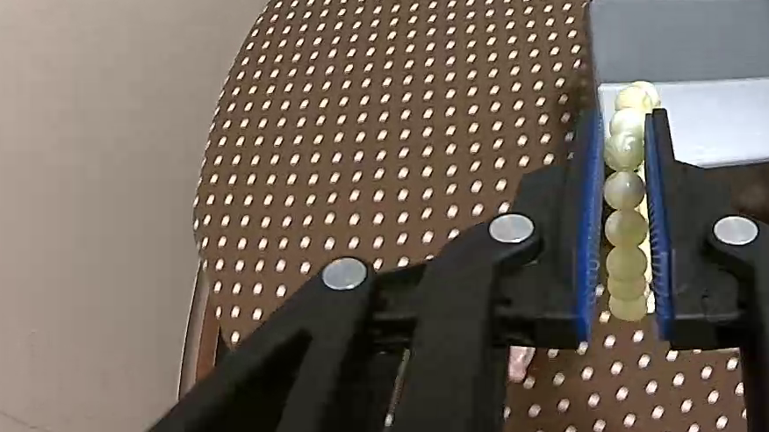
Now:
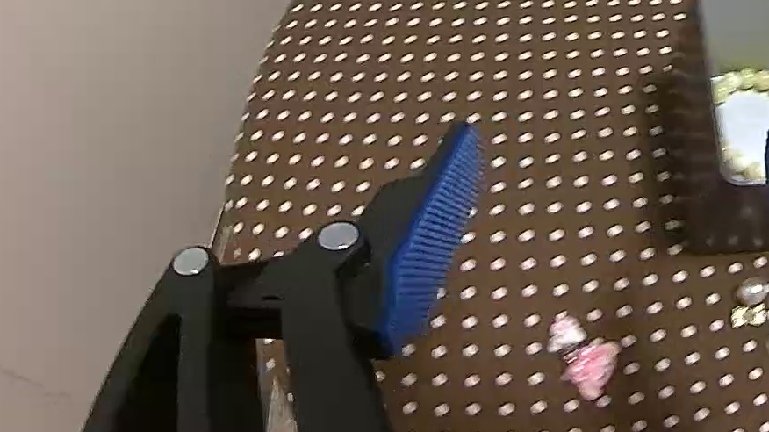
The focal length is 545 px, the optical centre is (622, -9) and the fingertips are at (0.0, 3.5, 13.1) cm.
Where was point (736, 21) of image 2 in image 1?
[633, 34]
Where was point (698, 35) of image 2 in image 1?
[590, 49]
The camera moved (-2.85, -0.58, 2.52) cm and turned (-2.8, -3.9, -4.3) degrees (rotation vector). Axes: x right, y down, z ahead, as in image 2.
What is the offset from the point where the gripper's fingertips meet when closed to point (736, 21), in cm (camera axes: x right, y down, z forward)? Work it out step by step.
Match in image 1: (633, 34)
Lens distortion: small
With the camera's turn undone = (633, 34) rotated by (2.8, 3.9, 4.3) degrees = (668, 9)
Disparity in x = 668 - 736 = -68 px
Pixels from centre = 668 - 622 = 46 px
Depth = (focal length · move right - pixels from centre · move ahead) / disparity = (545 · (-2.85) - 46 · 2.52) / (-68) = (-1553.25 - 115.92) / (-68) = -1669.17 / (-68) = 24.5 cm
Right of the camera = (x - centre x) · depth / focal length = (736 - 622) · 24.5 / 545 = 5.1 cm
Down from the camera = (y - centre y) · depth / focal length = (21 - (-9)) · 24.5 / 545 = 1.3 cm
Offset = (right, down, depth) - fingertips = (5.1, 1.3, 24.5) - (0.0, 3.5, 13.1) = (5.1, -2.2, 11.4) cm
Would the fingertips close on that exact spot? no
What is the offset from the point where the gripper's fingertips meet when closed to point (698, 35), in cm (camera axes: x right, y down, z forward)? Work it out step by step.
Match in image 1: (590, 49)
Lens distortion: small
With the camera's turn undone = (590, 49) rotated by (2.8, 3.9, 4.3) degrees = (624, 21)
Disparity in x = 624 - 698 = -74 px
Pixels from centre = 624 - 622 = 2 px
Depth = (focal length · move right - pixels from centre · move ahead) / disparity = (545 · (-2.85) - 2 · 2.52) / (-74) = (-1553.25 - 5.04) / (-74) = -1558.29 / (-74) = 21.1 cm
Right of the camera = (x - centre x) · depth / focal length = (698 - 622) · 21.1 / 545 = 2.9 cm
Down from the camera = (y - centre y) · depth / focal length = (35 - (-9)) · 21.1 / 545 = 1.7 cm
Offset = (right, down, depth) - fingertips = (2.9, 1.7, 21.1) - (0.0, 3.5, 13.1) = (2.9, -1.8, 8.0) cm
Would the fingertips close on that exact spot? no
